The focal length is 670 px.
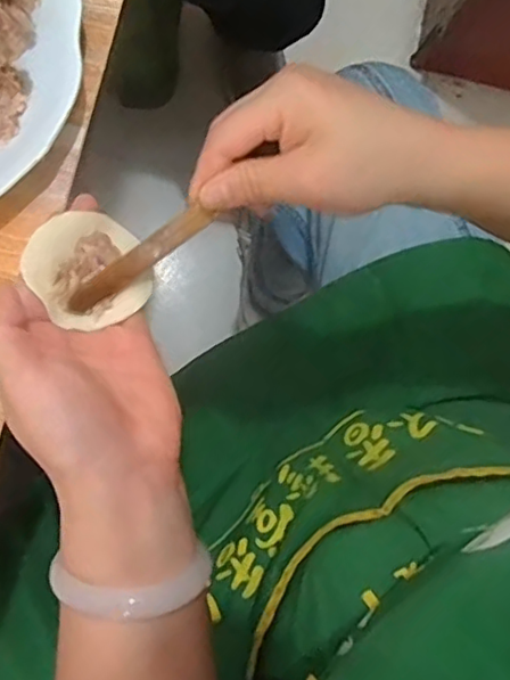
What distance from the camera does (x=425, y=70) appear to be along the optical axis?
111.2cm

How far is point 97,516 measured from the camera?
269mm

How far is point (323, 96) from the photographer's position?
0.957 ft

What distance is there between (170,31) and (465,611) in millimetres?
967

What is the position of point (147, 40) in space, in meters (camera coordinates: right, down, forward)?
(-0.170, -0.468, 1.000)

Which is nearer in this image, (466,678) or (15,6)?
(466,678)

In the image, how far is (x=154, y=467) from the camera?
11.16 inches

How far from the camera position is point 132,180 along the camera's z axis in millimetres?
1111

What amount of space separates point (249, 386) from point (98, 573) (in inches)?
13.15

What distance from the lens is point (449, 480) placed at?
1.386ft

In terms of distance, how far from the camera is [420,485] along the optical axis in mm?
422

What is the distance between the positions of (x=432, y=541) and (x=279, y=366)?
0.731ft

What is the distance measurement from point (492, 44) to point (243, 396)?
74.5 cm

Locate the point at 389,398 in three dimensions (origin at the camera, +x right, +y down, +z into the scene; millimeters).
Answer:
(96, 40, 530)

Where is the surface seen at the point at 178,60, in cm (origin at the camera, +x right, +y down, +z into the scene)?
(-12.7, -44.8, 103.6)

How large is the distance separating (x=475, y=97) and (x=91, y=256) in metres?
1.00

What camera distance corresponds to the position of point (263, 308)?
96.1 cm

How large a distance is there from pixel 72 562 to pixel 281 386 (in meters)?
0.32

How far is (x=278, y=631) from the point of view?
1.321 feet
